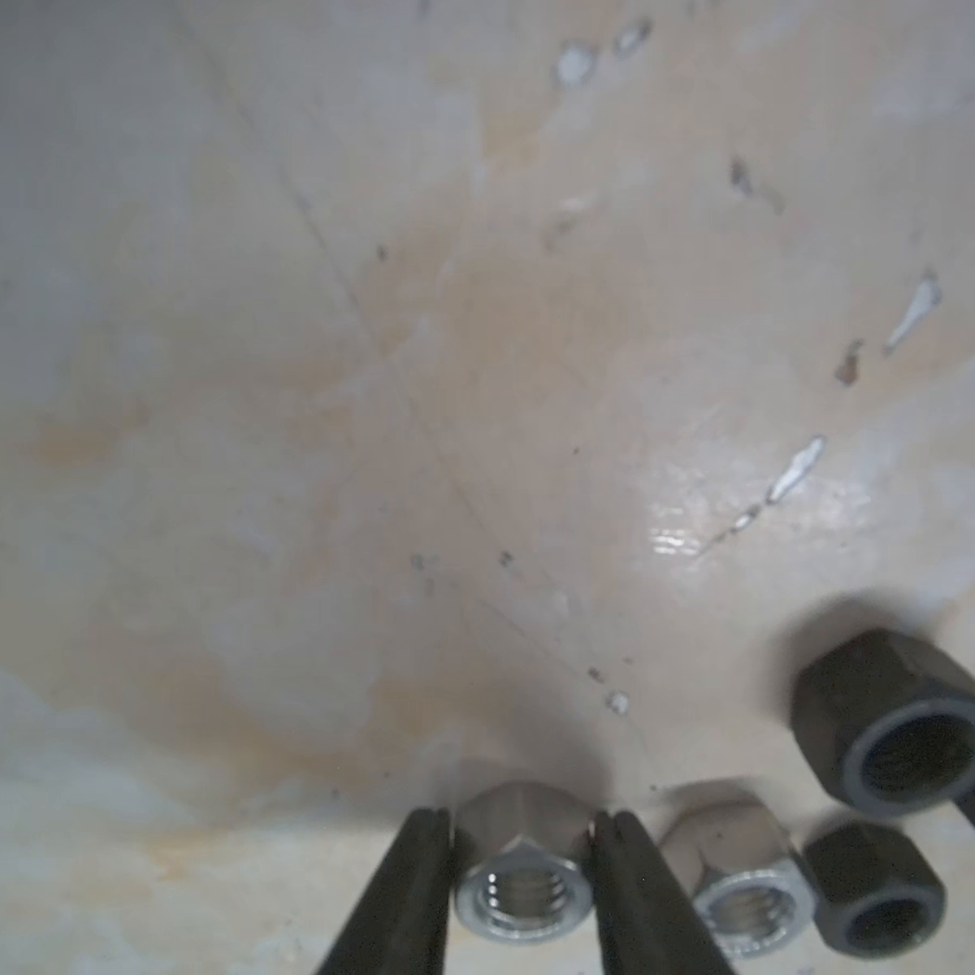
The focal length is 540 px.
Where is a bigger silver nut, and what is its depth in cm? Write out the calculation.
Pixel: (522, 830)
Edge pixels: (457, 862), (587, 862)
Apparent size = 587 - 457 = 130 px
True size ≈ 2.1 cm
Depth = focal length · true size / apparent size = 540 · 2.1 / 130 = 8.7 cm
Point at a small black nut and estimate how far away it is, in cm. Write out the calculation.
Pixel: (879, 888)
Edge pixels: (814, 918), (926, 863)
Apparent size = √((926 - 814)² + (918 - 863)²) = 125 px
True size ≈ 2.2 cm
Depth = focal length · true size / apparent size = 540 · 2.2 / 125 = 9.5 cm
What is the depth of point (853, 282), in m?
0.064
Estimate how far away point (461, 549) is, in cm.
7.6
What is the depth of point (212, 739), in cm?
8.9
